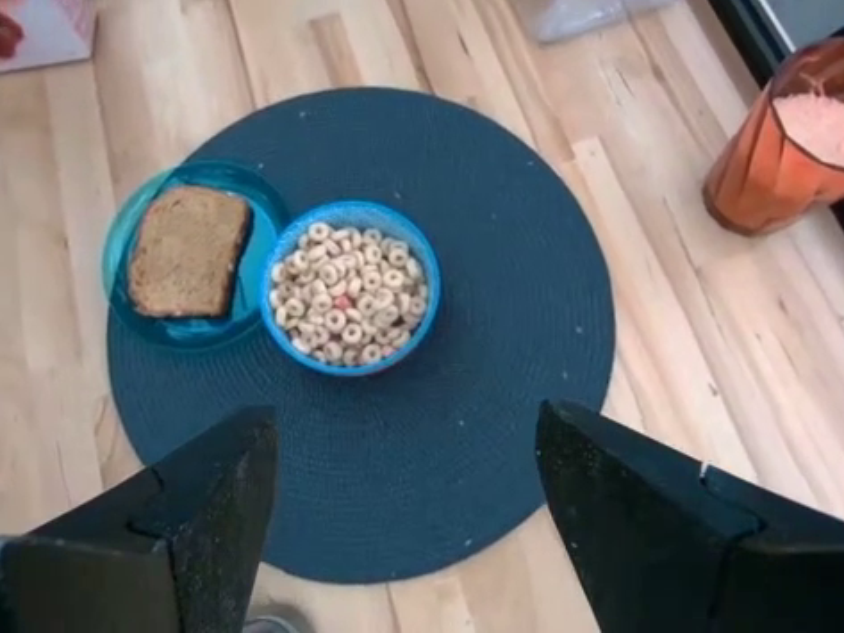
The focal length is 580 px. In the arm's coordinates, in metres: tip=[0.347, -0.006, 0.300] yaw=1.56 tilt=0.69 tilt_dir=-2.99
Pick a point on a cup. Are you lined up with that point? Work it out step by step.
Cup: pixel (769, 180)
Spot straight below the gripper: (432, 482)
Error right in the image ≈ 0.214 m
Error up in the image ≈ 0.175 m
Image right, in the arm's axes = (cos(yaw), sin(yaw)) = (cos(1.56), sin(1.56)) = (0.011, 1.000)
Image up, in the arm's axes = (-sin(yaw), cos(yaw)) = (-1.000, 0.011)
Move = error right * image right + error up * image up = 0.214 * (0.011, 1.000) + 0.175 * (-1.000, 0.011) = (-0.173, 0.216) m
New position = tip + move = (0.347, -0.006) + (-0.173, 0.216) = (0.174, 0.210) m
Distance to move = sqrt((-0.173)^2 + 0.216^2) = 0.277 m
Lined up (within 0.02 m)? 0.277 >= 0.02, so no
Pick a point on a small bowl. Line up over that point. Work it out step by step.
Small bowl: pixel (361, 214)
Spot straight below the gripper: (432, 482)
Error right in the image ≈ -0.043 m
Error up in the image ≈ 0.176 m
Image right, in the arm's axes = (cos(yaw), sin(yaw)) = (cos(1.56), sin(1.56)) = (0.011, 1.000)
Image up, in the arm's axes = (-sin(yaw), cos(yaw)) = (-1.000, 0.011)
Move = error right * image right + error up * image up = -0.043 * (0.011, 1.000) + 0.176 * (-1.000, 0.011) = (-0.176, -0.041) m
New position = tip + move = (0.347, -0.006) + (-0.176, -0.041) = (0.171, -0.047) m
Distance to move = sqrt((-0.176)^2 + (-0.041)^2) = 0.181 m
Already lined up (within 0.02 m)? 0.181 >= 0.02, so no
